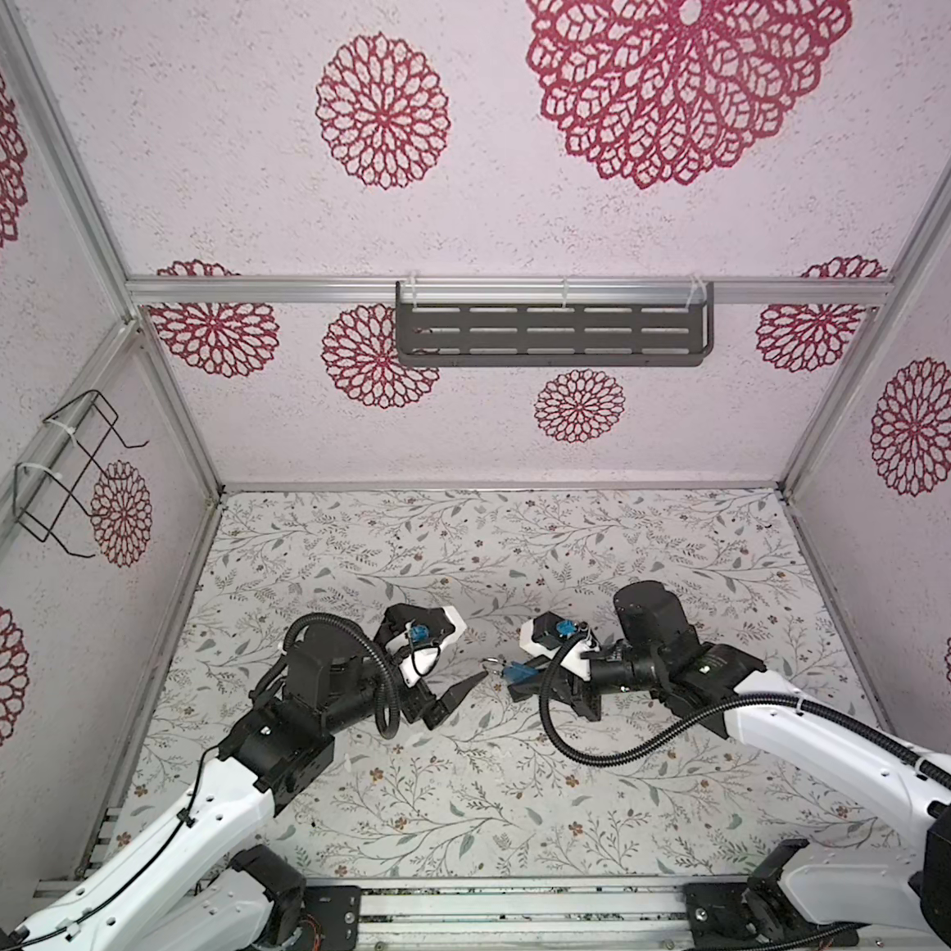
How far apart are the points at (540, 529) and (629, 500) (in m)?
0.202
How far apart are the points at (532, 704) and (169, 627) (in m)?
0.659
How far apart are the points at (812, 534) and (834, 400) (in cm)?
27.7
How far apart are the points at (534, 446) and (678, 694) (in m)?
0.709
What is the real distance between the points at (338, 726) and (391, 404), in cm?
68.7
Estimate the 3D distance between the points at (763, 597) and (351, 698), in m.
0.789
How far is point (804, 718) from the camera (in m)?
0.526
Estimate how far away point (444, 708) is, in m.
0.659
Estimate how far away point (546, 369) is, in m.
1.084
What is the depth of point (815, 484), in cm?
122.4
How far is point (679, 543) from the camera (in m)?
1.153
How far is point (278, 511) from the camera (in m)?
1.200
